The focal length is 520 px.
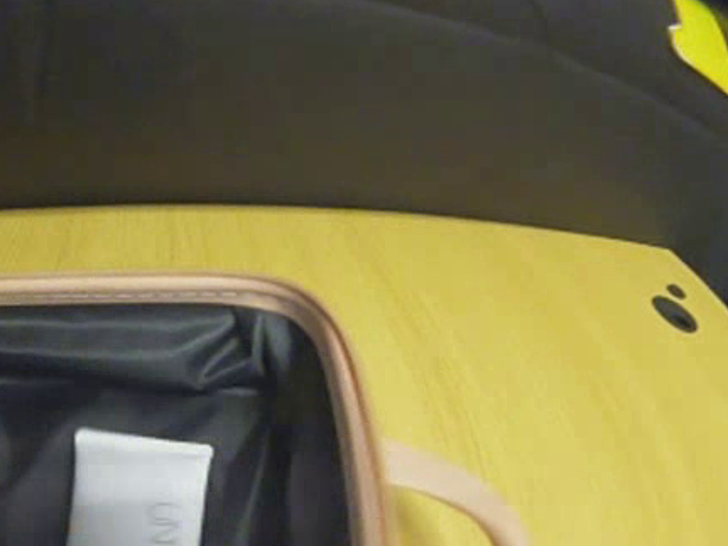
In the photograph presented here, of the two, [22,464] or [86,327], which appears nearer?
[22,464]

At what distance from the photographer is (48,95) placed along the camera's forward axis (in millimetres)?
260

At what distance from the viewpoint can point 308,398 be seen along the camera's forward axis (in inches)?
7.94

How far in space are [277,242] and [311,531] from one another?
24.2 centimetres

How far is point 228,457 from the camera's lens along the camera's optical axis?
194 mm

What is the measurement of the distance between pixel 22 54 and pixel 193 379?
9.28 inches

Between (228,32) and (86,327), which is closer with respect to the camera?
(86,327)

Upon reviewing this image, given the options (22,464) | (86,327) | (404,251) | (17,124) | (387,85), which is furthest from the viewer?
(404,251)

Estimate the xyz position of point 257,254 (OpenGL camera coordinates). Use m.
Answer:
(-0.073, 0.013, -0.345)

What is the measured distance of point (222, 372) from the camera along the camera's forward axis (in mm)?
215

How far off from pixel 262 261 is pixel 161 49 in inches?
6.72

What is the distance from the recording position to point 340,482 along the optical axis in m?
0.163

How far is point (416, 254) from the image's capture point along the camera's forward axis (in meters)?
0.409

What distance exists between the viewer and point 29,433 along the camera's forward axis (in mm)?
167

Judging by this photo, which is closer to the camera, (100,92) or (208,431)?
(208,431)

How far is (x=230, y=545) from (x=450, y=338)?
21.3 cm

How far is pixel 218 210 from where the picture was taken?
38.1 centimetres

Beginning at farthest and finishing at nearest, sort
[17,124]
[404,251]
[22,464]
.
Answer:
[404,251] → [17,124] → [22,464]

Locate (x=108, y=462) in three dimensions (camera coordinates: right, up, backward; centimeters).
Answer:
(-9.8, -8.5, -16.9)

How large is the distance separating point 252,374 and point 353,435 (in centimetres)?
7.0

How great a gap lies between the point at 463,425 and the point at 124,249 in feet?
0.811

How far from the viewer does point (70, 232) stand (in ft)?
1.022

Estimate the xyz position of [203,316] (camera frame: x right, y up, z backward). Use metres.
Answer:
(-0.070, -0.022, -0.210)
